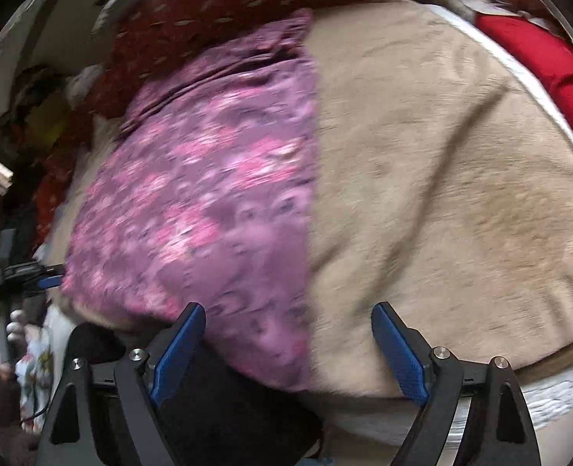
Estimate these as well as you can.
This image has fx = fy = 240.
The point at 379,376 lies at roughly 85 millimetres from the camera.
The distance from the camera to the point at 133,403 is 42 millimetres.
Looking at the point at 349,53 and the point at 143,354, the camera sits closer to the point at 143,354.
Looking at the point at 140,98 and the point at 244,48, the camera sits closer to the point at 244,48.
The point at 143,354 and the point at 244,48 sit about 366 millimetres from each other.
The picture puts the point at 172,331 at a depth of 84 millimetres.
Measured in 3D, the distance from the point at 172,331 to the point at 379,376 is 91 millimetres.
